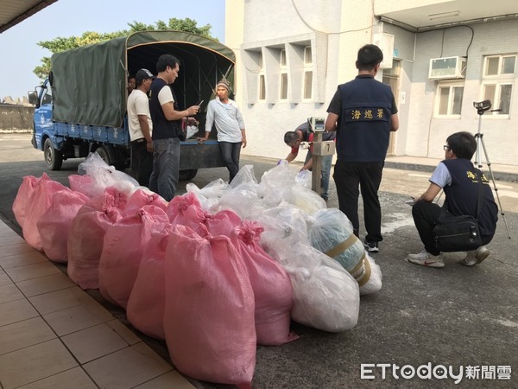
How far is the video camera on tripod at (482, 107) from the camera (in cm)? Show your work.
Edges: (473, 107), (491, 103)
Actual size ≈ 20.8 cm
Apparent size = sqrt((491 - 473)^2 + (107 - 103)^2) = 18 px
Focal length ≈ 410 px
Depth = focal length * actual size / apparent size = 410 * 20.8 / 18 = 473.8 cm
